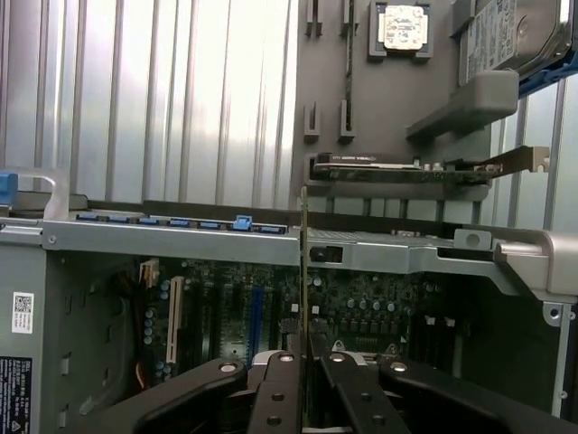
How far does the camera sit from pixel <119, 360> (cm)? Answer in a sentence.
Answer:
In camera coordinates, pixel <119, 360> has a depth of 33.5 cm.
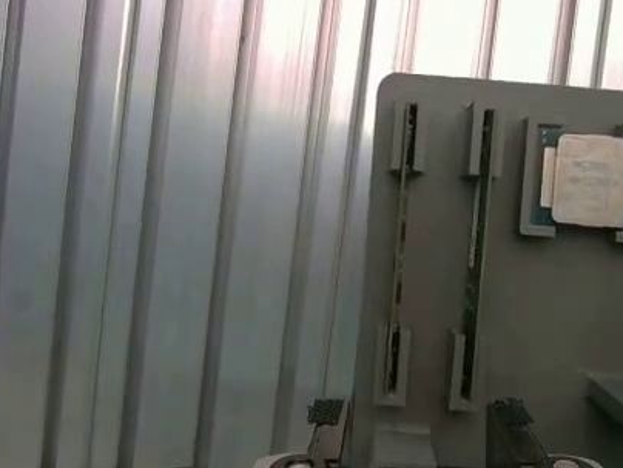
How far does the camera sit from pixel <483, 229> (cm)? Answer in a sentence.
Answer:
In camera coordinates, pixel <483, 229> has a depth of 28.1 cm.
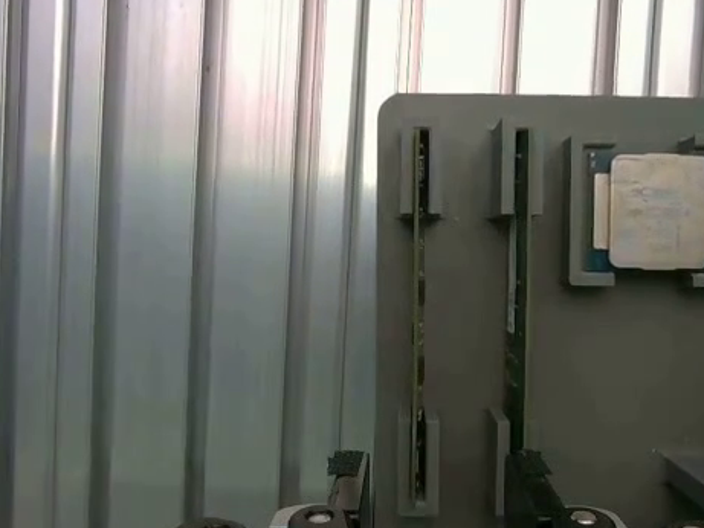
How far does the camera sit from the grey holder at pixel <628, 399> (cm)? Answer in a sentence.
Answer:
In camera coordinates, the grey holder at pixel <628, 399> has a depth of 22.9 cm.
